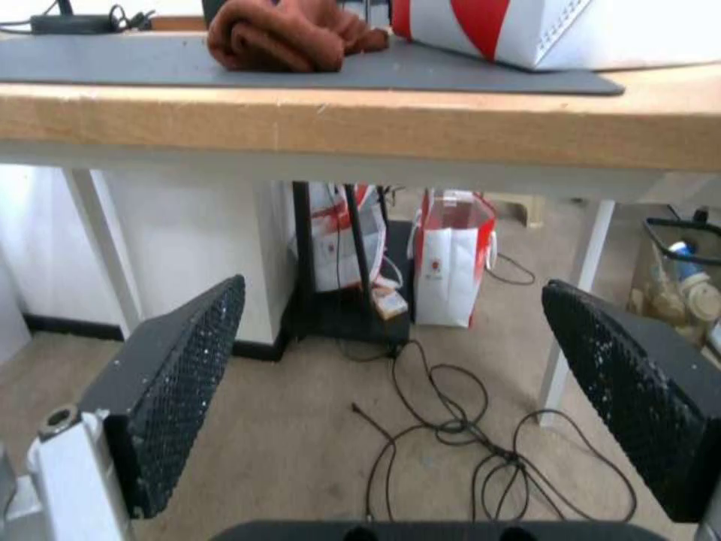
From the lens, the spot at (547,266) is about 154.5cm away.
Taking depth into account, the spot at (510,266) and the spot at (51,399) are 166.3cm apart.
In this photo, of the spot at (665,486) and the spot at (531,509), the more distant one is the spot at (531,509).
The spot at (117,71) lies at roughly 30.1cm from the camera.
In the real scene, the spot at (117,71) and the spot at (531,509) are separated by 99.7cm, point to point.
